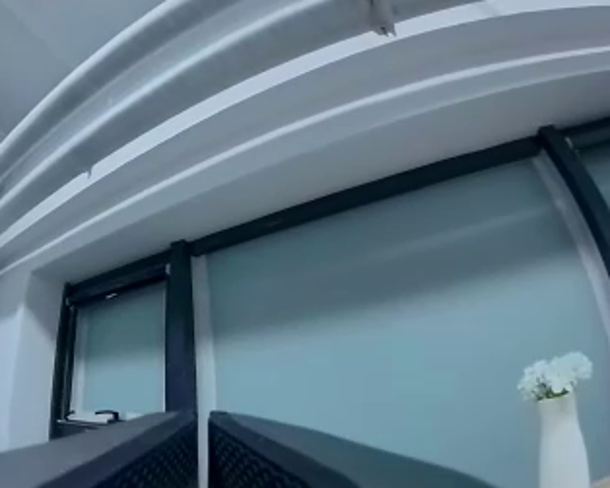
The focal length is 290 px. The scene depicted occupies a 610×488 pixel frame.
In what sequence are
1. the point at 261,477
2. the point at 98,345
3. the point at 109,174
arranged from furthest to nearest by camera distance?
the point at 98,345 → the point at 109,174 → the point at 261,477

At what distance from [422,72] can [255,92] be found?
59.2 cm

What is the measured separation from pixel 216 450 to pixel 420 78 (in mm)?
1215

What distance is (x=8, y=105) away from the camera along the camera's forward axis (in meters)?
1.462

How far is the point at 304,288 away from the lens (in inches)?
44.33

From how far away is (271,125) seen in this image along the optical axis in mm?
1069

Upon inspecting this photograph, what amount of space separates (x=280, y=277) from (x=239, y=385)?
0.455 meters

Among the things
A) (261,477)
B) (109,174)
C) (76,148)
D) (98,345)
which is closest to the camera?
(261,477)

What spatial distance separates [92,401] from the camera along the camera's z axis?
108.1cm

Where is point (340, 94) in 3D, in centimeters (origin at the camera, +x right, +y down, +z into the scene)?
(14.7, -52.8, 103.1)

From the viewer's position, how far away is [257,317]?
1.117 meters

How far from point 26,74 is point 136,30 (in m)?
1.817

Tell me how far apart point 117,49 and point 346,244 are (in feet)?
3.353

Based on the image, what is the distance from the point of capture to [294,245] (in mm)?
1217

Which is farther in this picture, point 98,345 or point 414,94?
point 98,345

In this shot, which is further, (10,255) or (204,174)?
(10,255)

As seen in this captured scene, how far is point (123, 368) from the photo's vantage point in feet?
3.685

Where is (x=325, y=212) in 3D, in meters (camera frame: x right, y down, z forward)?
(0.083, -0.125, 1.218)

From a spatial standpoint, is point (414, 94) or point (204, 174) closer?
point (414, 94)

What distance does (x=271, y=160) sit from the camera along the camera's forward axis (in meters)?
0.999

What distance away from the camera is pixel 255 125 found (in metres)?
1.072

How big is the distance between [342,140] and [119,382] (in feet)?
4.603

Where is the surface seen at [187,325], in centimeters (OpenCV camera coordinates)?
(-47.1, 33.8, 110.1)
